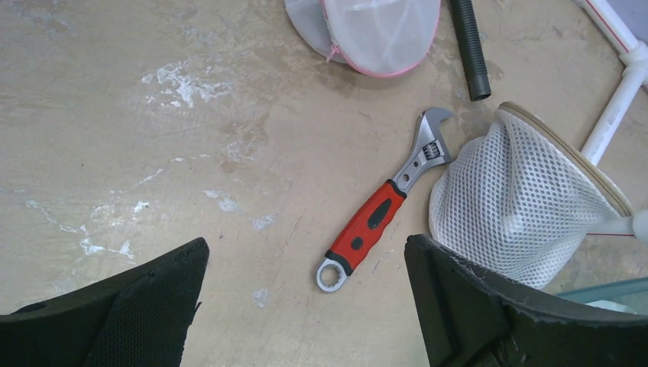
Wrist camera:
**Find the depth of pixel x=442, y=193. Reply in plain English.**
Looks like 35.7 cm.

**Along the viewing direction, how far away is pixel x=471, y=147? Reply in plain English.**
Close to 34.3 cm.

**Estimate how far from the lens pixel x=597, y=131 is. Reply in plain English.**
It's roughly 47.6 cm from the lens.

